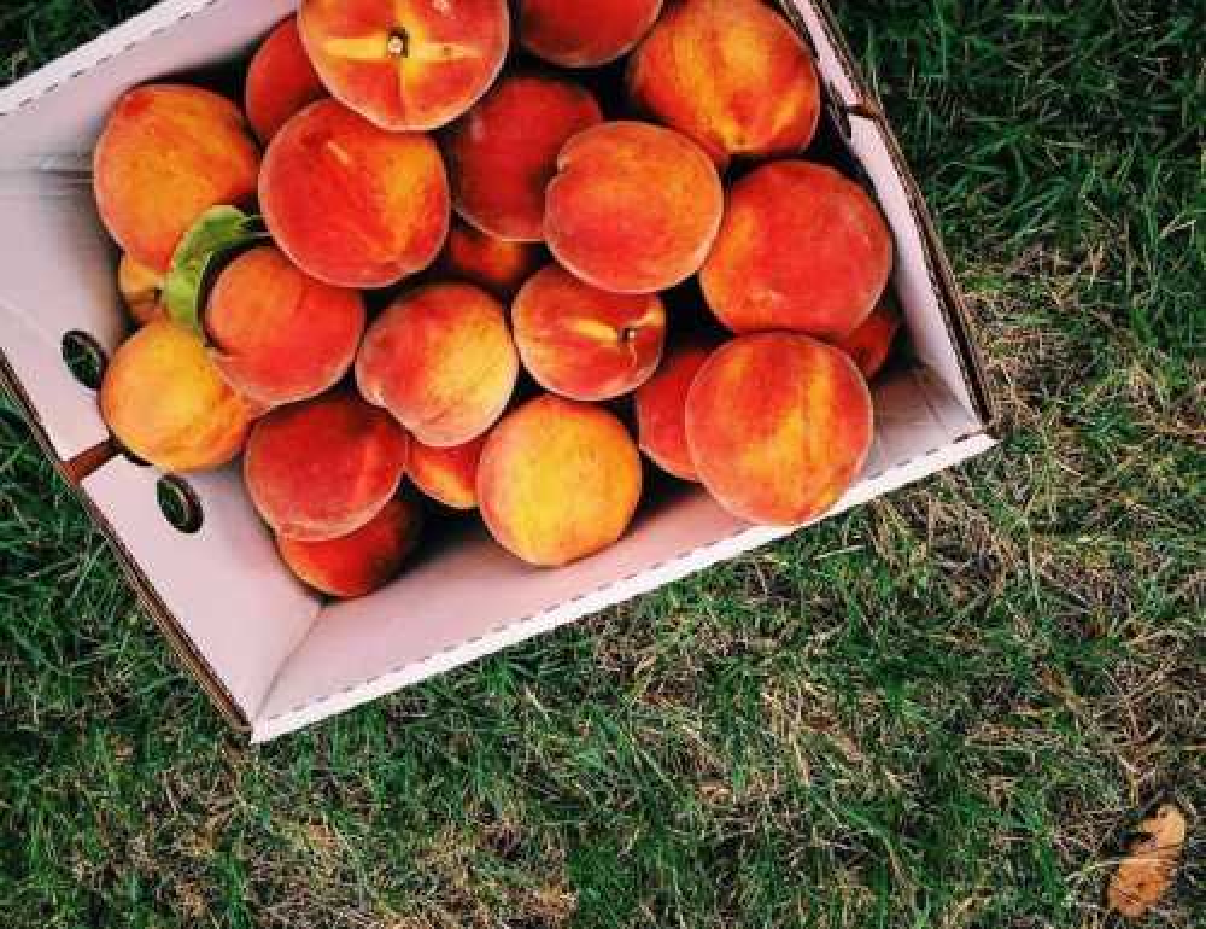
1. Width of the red blushed peach seen at [777, 428] please. Use centimetres. Digits only.
7.2
2. The dry brown leaf seen at [1149, 865] is how far from the camera in centimetres? Digits only.
99.6
3. Along its longest axis, how long is the box side panel seen at [572, 592] in centimetres? Digits only.
31.8
4. how wide would u say the ripe peach seen at [799, 254] is
Use centimetres. Digits only.
7.4
5. gripper aperture needed for the dry brown leaf seen at [1149, 865] in centimetres? Digits only.
2.5
